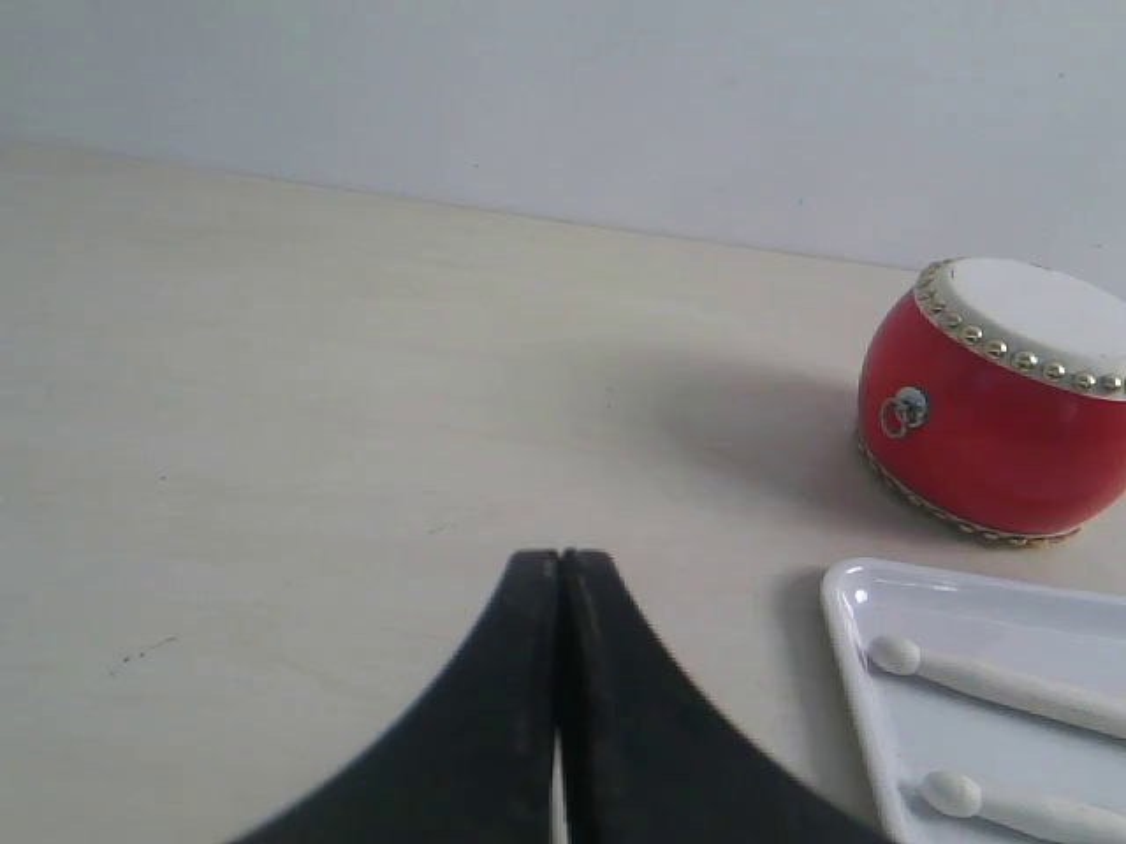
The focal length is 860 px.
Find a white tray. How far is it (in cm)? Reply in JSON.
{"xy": [917, 728], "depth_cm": 33.6}
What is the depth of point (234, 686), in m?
0.306
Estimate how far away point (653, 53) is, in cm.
64.6
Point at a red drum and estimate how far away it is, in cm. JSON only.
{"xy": [994, 368], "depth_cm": 40.1}
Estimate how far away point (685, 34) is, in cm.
63.8
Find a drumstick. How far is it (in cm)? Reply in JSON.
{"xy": [1014, 690], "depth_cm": 35.9}
